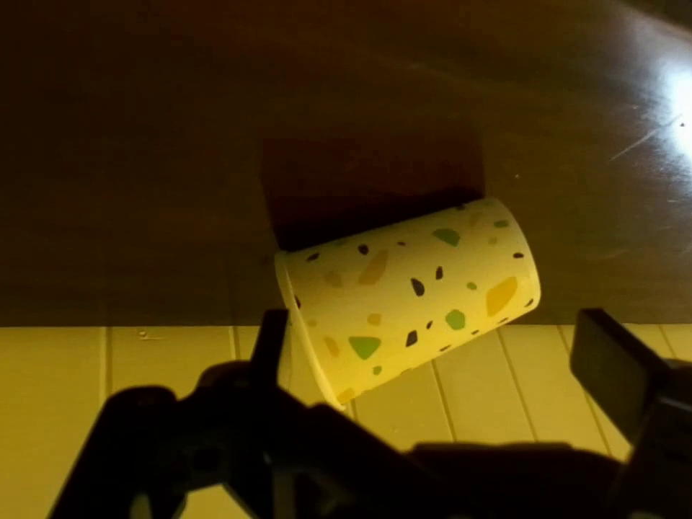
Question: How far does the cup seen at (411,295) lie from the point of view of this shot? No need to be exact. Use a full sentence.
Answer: The camera sees the cup seen at (411,295) at a depth of 23cm.

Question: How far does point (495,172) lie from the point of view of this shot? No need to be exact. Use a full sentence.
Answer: The camera sees point (495,172) at a depth of 25cm.

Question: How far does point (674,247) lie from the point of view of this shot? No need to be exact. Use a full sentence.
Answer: The camera sees point (674,247) at a depth of 38cm.

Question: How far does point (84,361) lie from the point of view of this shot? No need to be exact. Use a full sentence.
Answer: The camera sees point (84,361) at a depth of 31cm.

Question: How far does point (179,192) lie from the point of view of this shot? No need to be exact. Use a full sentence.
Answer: The camera sees point (179,192) at a depth of 22cm.

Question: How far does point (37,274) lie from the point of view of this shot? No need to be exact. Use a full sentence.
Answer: The camera sees point (37,274) at a depth of 25cm.

